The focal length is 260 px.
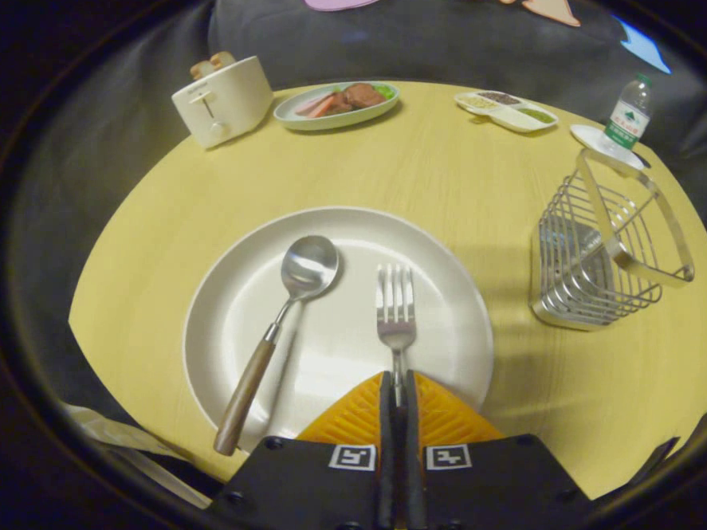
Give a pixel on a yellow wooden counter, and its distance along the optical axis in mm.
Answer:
(445, 175), 252 mm

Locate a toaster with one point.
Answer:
[221,100]

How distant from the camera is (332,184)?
0.888ft

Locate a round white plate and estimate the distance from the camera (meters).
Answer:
[238, 295], 0.202 meters

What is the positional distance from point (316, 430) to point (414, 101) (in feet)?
1.715

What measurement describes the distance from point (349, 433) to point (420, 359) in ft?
0.288

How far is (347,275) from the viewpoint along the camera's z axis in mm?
198

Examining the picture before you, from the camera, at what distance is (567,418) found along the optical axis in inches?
4.21

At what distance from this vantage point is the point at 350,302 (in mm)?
187

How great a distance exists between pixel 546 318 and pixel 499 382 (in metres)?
0.063

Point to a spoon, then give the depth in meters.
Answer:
[310, 266], 0.198 meters

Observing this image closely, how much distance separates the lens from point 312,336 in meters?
0.180

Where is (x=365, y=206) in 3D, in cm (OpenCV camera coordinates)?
(1.0, -6.5, 24.5)

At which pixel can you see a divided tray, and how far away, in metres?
[508, 110], 0.304 metres

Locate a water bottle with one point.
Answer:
(630,113)

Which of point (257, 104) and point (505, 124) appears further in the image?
point (257, 104)

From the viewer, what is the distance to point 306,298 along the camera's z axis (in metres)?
0.195

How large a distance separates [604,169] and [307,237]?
42.8cm

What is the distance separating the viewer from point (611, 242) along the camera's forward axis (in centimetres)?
7.3

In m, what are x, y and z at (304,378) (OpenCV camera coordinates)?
(-0.038, 0.089, 0.166)

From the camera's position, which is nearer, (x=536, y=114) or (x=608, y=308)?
(x=608, y=308)

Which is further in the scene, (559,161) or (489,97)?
(489,97)

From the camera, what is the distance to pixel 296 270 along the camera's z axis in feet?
0.648
